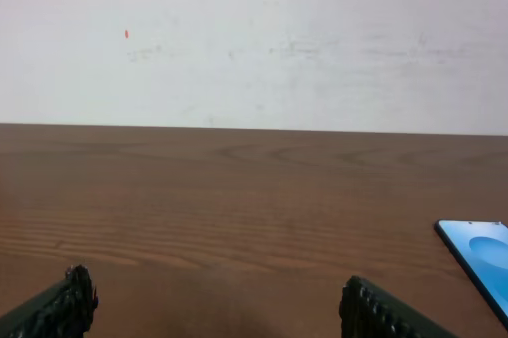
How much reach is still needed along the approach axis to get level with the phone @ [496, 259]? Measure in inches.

7.1 in more.

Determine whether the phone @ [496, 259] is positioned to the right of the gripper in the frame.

yep

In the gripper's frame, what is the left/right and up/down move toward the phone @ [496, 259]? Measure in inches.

You'd move 10.9 in right and 5.4 in down.

